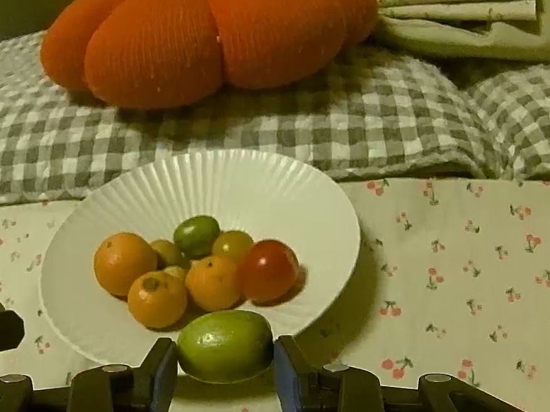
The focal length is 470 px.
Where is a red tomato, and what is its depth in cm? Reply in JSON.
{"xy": [268, 271], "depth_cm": 25.9}
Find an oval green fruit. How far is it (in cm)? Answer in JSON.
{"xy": [226, 345], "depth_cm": 13.3}
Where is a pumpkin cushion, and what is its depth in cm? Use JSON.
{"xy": [207, 24], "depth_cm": 35.6}
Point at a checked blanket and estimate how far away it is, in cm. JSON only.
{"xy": [226, 128], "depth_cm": 40.1}
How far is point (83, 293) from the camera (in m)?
0.291
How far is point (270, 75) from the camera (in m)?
0.370
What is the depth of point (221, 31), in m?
0.356
